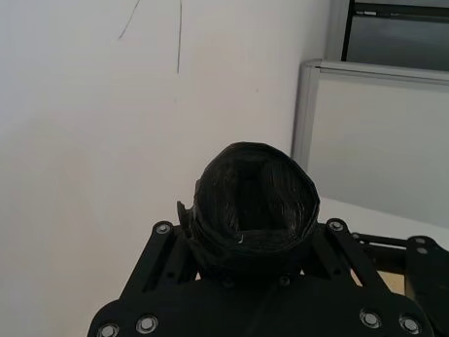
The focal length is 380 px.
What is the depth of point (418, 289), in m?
0.212
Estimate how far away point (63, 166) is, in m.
0.264
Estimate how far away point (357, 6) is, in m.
1.259
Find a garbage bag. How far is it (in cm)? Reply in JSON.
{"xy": [255, 205], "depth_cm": 14.5}
